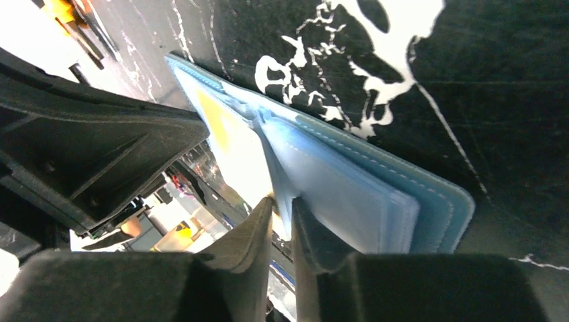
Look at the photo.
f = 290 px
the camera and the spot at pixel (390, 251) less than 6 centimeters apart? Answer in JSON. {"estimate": false}
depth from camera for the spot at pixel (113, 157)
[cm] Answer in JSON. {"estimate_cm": 14.8}
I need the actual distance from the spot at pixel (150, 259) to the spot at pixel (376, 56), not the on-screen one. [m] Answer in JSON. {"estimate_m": 0.061}
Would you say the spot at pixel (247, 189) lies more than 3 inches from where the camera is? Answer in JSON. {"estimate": true}
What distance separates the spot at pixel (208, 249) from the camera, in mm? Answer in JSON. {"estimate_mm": 81}
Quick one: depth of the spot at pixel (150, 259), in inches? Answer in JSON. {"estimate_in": 1.3}
